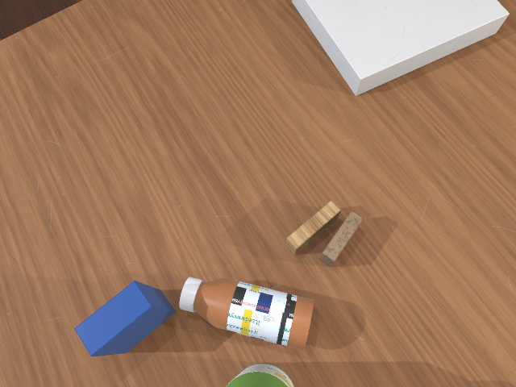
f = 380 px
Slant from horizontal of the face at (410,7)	0 degrees
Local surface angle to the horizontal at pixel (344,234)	0 degrees
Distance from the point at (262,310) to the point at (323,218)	0.11 m
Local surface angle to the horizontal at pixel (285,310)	17 degrees
